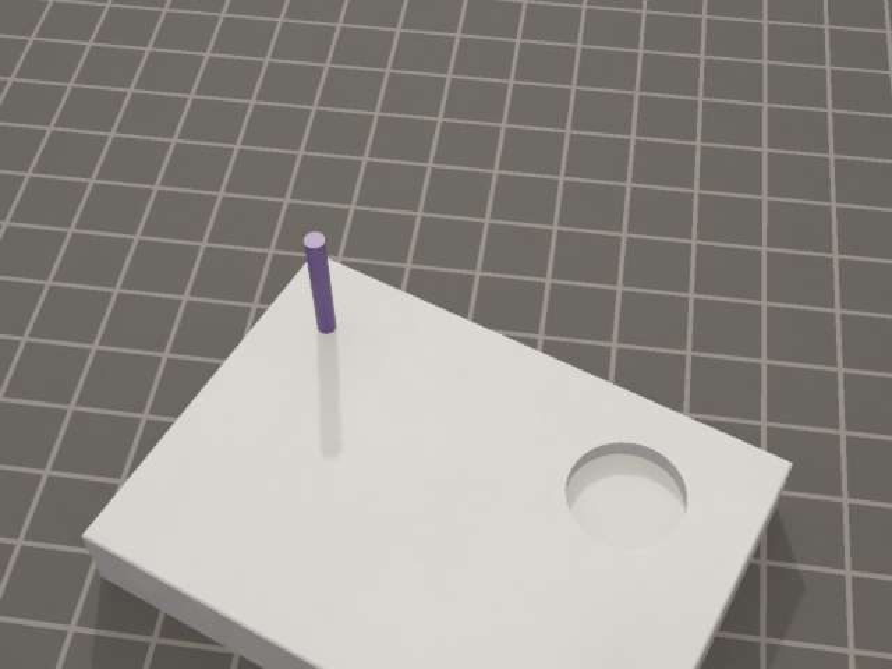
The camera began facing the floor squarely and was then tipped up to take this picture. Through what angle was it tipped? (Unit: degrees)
37
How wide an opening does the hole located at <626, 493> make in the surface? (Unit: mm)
26
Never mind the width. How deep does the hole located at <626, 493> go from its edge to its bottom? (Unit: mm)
5
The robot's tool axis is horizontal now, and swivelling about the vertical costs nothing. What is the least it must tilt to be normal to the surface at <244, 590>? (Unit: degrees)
90
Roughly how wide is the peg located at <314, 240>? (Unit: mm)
5
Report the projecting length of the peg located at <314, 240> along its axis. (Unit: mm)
31
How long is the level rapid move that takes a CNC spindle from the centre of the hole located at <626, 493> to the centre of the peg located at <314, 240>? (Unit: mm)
82
